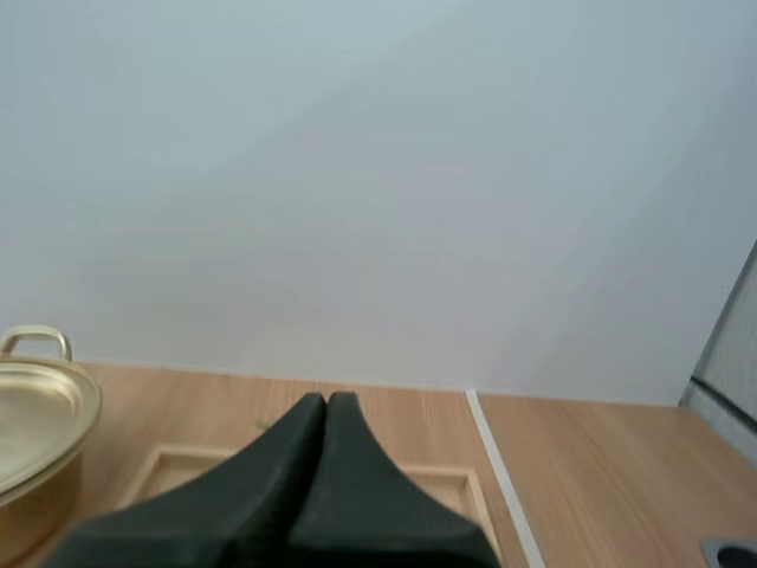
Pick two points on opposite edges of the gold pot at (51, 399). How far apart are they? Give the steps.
Actual span ≈ 15.8 cm
Edge pixels: (50, 328), (50, 533)
Span in the image = 533 - 328 = 205 px
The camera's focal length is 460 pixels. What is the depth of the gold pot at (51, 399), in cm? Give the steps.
Depth = focal length · actual span / span in the image = 460 · 15.8 / 205 = 35.5 cm
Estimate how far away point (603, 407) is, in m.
0.532
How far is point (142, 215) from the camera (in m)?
0.434
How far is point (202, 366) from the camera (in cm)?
50.3
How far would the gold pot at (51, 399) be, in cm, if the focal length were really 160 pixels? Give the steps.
Depth = focal length · actual span / span in the image = 160 · 15.8 / 205 = 12.3 cm
